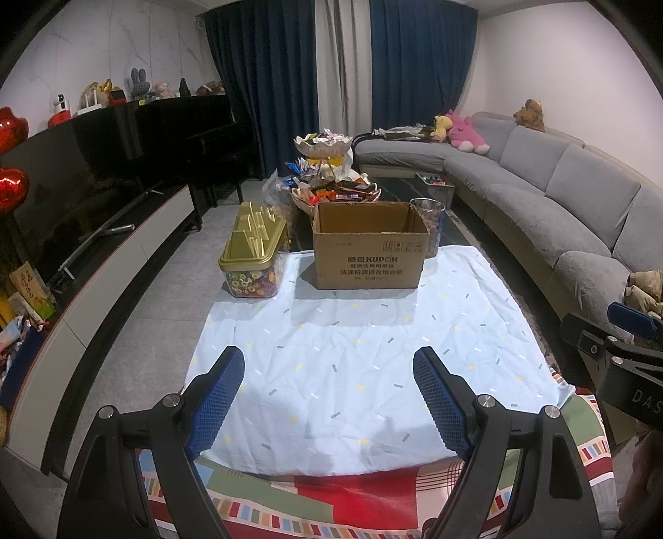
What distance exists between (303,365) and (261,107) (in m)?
2.751

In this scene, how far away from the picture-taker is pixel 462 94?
207.5 centimetres

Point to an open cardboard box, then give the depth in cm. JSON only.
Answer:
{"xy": [370, 246], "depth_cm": 49.2}

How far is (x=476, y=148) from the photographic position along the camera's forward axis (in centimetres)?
186.3

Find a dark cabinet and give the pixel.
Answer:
[83,199]

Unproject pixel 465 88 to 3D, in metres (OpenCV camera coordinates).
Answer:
(1.597, -2.262, 2.008)

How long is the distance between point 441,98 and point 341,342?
9.758 feet

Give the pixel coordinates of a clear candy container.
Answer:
[253, 259]

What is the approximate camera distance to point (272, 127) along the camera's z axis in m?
2.360

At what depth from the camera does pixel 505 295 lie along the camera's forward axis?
20.46 inches

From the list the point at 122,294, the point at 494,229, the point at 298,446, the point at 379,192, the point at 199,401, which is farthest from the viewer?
the point at 494,229

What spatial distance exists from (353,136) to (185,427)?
2928 mm

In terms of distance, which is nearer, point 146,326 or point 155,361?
point 155,361

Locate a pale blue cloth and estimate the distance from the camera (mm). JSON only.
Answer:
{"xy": [365, 344], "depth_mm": 459}

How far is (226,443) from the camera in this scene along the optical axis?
1.028 feet

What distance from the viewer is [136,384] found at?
2.579 ft

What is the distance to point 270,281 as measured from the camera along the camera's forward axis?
1.817 feet

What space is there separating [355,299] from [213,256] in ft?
4.059

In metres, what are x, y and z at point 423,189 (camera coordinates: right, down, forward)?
(0.449, -0.436, 1.094)

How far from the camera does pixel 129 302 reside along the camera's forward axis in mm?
1097

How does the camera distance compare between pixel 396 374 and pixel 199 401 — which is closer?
pixel 199 401
